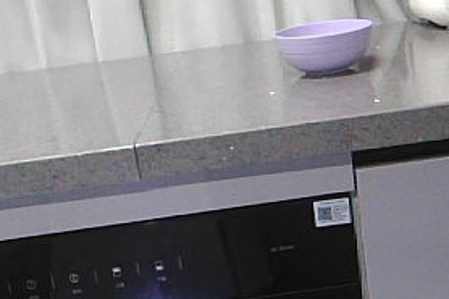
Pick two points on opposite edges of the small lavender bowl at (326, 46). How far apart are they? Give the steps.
True size ≈ 11.5 cm
Endpoints: (278, 46), (367, 46)
Size in pixels = 367 - 278 = 89 px
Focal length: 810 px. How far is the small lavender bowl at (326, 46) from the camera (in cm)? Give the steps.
Depth = focal length * true size / size in pixels = 810 * 11.5 / 89 = 104.7 cm
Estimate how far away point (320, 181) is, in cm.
88.2
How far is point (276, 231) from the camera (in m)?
0.90
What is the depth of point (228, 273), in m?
0.91
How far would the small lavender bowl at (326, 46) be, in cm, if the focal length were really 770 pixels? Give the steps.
Depth = focal length * true size / size in pixels = 770 * 11.5 / 89 = 99.5 cm
